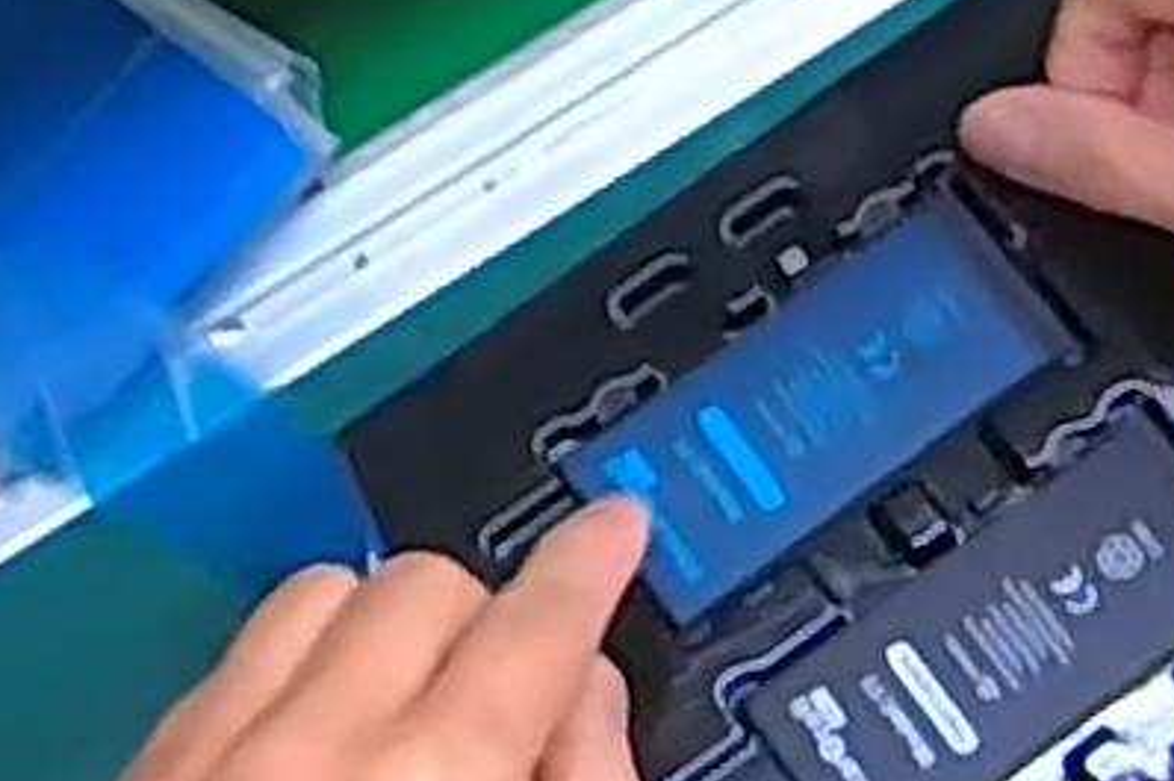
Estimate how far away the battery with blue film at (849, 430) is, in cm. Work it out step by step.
Edges: (647, 586), (1048, 301)
Physical span ≈ 10.0 cm
Span in pixels = √((1048 - 647)² + (586 - 301)²) = 492 px
Focal length ≈ 2060 px
Distance = focal length · physical span / span in pixels = 2060 · 10.0 / 492 = 41.9 cm
